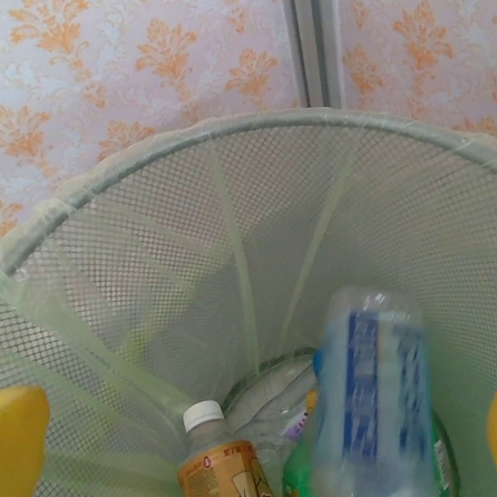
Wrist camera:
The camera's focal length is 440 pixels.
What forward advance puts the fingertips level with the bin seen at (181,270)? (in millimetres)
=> 164 millimetres
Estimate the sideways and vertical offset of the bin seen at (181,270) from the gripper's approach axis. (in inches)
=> 2.1 inches left and 2.3 inches down
